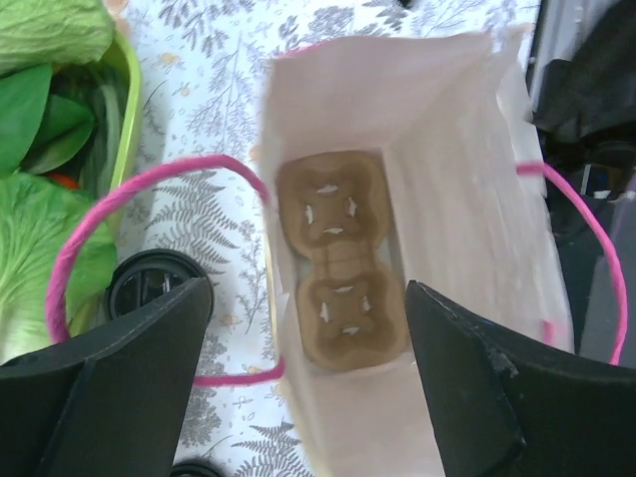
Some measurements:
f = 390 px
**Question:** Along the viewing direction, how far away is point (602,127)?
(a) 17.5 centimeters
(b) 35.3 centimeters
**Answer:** b

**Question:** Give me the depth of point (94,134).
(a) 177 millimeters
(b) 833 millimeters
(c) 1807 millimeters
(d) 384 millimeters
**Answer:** d

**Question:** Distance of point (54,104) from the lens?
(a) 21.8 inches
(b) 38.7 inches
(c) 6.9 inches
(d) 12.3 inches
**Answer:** d

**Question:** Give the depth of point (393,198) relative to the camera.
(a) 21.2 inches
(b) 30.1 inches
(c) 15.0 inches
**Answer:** c

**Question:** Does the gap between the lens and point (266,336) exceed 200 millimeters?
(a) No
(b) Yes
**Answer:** b

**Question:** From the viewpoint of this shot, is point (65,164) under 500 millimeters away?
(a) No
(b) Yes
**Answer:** b

